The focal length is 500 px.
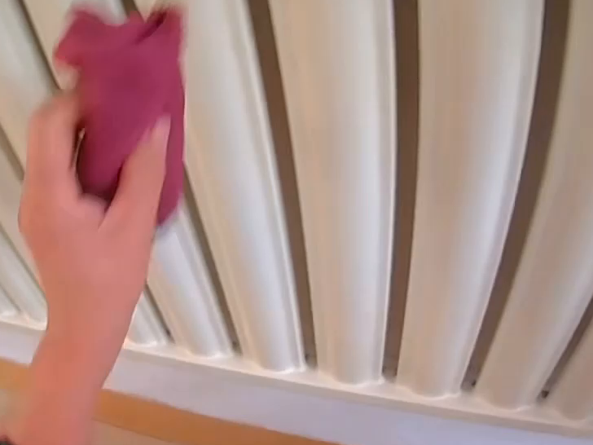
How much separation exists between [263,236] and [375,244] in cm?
9.2

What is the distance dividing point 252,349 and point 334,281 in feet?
0.530

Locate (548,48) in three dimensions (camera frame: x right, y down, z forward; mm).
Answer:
(146, -104, 252)

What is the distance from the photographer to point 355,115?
31.7 centimetres

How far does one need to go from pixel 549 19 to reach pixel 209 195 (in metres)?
0.279

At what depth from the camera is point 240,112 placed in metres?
0.335

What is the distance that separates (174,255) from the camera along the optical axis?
18.22 inches

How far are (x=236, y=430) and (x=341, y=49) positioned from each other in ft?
2.234

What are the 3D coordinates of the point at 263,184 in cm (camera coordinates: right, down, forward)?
(-2.4, -2.9, 37.3)

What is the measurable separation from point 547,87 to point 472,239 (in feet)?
0.426

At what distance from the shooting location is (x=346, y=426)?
82.9 centimetres

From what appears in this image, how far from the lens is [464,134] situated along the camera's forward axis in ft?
0.998

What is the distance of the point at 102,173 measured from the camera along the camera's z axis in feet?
0.705

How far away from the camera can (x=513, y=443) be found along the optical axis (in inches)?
26.89

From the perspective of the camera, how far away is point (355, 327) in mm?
465

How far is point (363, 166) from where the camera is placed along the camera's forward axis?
342 mm

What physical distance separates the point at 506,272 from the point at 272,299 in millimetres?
215

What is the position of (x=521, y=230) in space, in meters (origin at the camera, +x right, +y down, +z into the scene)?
(0.166, 0.000, 0.343)
